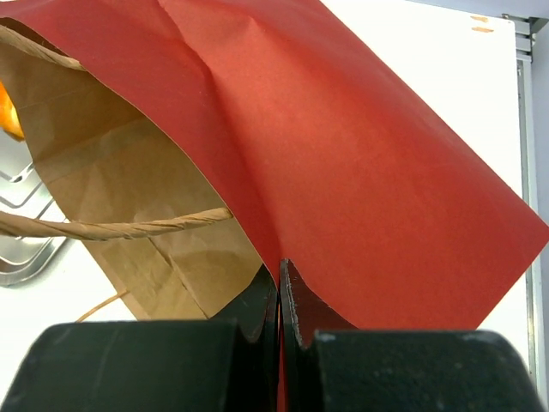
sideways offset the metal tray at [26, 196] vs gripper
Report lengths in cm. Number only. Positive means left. 26.4
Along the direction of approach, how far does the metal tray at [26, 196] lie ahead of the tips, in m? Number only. 0.151
